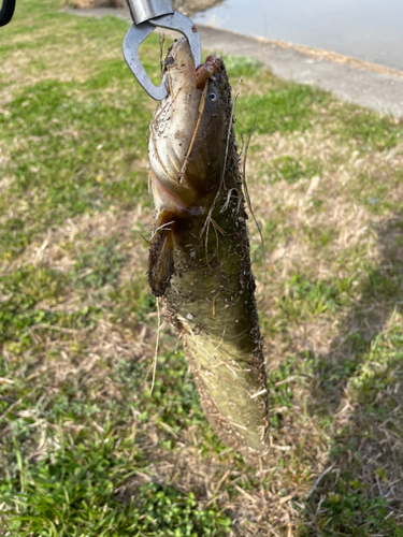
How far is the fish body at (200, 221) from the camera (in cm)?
26.4
